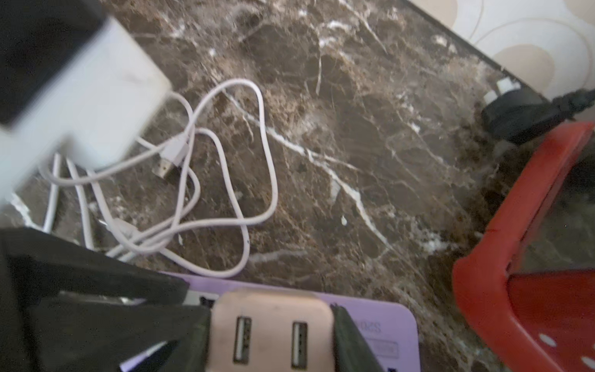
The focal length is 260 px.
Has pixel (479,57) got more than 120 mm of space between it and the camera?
yes
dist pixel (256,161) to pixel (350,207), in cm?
~8.1 cm
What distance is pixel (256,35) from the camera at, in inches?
~10.0 in
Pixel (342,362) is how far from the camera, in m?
~0.077 m
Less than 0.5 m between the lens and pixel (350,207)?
yes
